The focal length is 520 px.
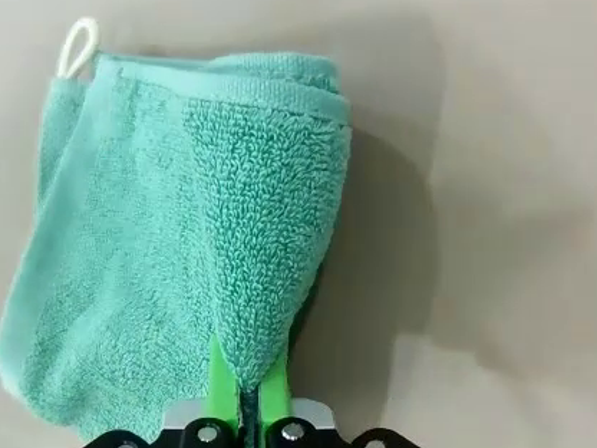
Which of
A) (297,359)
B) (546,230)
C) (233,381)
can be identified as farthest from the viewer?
(297,359)

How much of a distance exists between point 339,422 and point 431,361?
0.146 ft

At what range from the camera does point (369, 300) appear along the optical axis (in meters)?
0.177

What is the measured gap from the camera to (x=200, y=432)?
100mm

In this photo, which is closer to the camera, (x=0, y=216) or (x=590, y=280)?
(x=590, y=280)

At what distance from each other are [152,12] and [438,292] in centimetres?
17.7

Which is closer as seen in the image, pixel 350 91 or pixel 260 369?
pixel 260 369

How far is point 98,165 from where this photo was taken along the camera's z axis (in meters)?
0.196

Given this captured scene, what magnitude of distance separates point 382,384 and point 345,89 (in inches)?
4.07

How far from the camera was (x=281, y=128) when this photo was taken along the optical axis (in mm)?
124

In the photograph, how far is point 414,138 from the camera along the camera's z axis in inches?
6.55

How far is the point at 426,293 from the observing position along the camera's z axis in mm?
167

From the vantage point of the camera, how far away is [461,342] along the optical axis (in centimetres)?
16.1

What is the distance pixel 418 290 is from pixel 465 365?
0.030 metres

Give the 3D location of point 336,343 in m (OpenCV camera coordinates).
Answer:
(0.014, 0.043, 0.184)

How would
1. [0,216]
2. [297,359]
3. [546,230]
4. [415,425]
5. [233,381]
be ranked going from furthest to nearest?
[0,216] → [297,359] → [415,425] → [546,230] → [233,381]

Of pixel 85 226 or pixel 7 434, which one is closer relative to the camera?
pixel 85 226

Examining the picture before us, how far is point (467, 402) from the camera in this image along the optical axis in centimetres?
16.0

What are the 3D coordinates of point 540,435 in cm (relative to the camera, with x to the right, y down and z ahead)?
(8.0, 6.8, 14.7)

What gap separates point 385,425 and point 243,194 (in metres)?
0.104

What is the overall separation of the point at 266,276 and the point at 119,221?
0.090m

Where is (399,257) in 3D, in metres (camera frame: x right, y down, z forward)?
(0.034, 0.011, 0.171)

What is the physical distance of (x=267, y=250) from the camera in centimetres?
12.6
